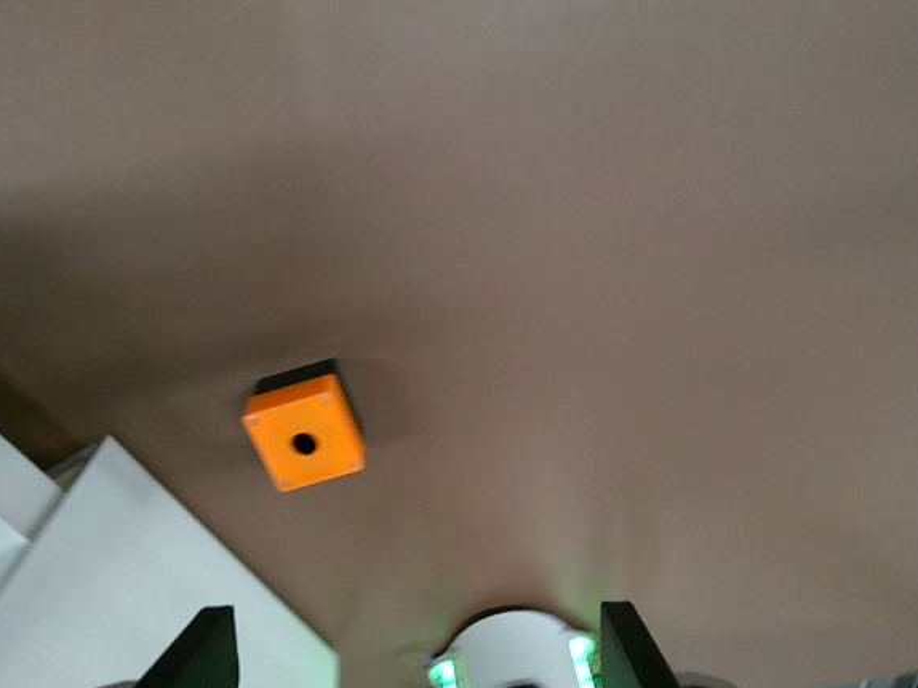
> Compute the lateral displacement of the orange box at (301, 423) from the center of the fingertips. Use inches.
It comes to 4.3 inches left.
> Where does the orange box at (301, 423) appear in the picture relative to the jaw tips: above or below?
The orange box at (301, 423) appears above the jaw tips in the picture.
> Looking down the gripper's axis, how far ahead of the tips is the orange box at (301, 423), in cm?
Looks like 32.1 centimeters.
